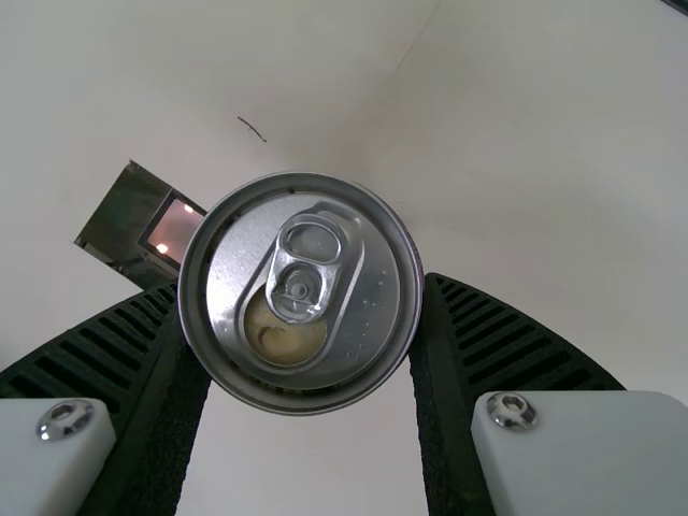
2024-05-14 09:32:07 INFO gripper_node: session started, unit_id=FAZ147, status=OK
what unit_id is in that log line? FAZ147
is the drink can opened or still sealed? It's open, the mouth hole is punched through.
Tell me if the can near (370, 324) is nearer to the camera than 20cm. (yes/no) yes
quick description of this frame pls A top-down view of a silver-topped drink can between two black ribbed gripper fingers, over a pale surface with a shiny dark rectangular object partly behind the can.
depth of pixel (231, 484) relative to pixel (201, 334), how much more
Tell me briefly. Just about 14.9cm.
